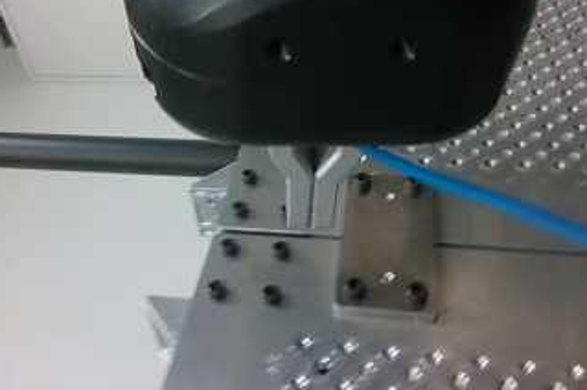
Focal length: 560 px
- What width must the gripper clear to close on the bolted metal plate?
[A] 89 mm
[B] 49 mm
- [B] 49 mm
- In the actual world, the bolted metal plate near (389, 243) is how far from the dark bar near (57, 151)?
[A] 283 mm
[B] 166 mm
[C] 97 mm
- [A] 283 mm
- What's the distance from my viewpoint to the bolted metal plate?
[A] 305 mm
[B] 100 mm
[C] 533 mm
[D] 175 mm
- [A] 305 mm
